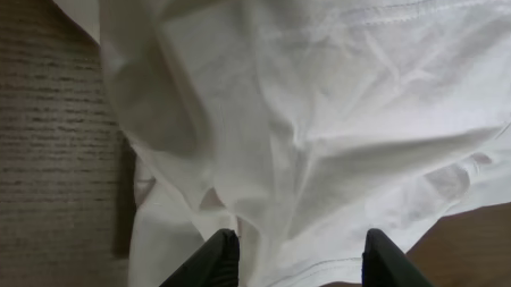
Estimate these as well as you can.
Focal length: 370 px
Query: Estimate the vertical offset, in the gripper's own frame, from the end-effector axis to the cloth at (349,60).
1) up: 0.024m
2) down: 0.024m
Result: 1)
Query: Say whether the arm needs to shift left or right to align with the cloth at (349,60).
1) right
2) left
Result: 1)
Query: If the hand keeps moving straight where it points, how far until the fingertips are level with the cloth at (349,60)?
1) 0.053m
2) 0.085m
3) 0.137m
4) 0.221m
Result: 2)
